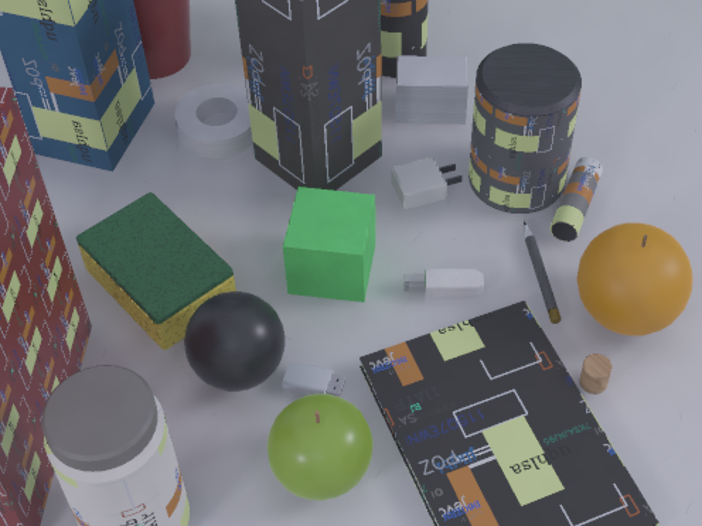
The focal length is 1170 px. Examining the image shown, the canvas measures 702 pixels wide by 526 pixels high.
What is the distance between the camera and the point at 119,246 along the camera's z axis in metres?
0.811

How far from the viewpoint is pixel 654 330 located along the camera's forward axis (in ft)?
2.518

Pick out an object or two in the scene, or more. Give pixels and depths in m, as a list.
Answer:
- can [522,126]: 0.792 m
- ball [234,341]: 0.732 m
- jar [116,464]: 0.613 m
- sponge [154,266]: 0.799 m

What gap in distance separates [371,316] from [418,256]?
6.2 cm

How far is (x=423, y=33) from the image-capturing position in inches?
36.87

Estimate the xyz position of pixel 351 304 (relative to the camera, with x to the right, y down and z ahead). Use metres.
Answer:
(0.001, 0.029, 0.820)

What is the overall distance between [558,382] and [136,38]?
0.407 meters

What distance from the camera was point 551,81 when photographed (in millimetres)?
798

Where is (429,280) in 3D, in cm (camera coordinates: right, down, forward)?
(5.5, 1.2, 81.3)

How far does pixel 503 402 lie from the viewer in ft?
2.474

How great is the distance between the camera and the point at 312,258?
0.790m

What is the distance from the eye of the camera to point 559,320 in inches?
31.53

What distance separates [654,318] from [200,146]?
37.0 cm

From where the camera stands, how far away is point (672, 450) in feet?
2.432
